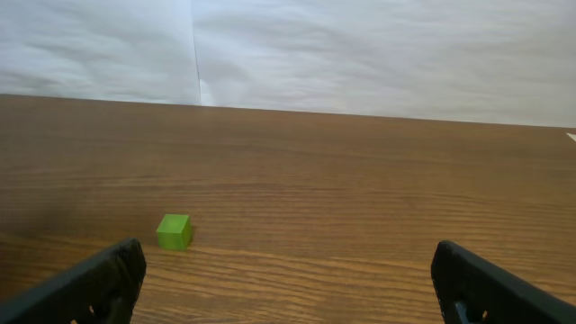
| depth to the pale wall at pixel x=361, y=55 | 22.8 in |
| depth at the green cube at pixel x=175, y=231 | 11.8 in |
| sensor-to-spot at x=503, y=141 distance | 22.1 in |
| camera-nearest of the spot at x=555, y=275 and the spot at x=93, y=108 | the spot at x=555, y=275 |
| the spot at x=282, y=136 camera depth | 21.6 in |
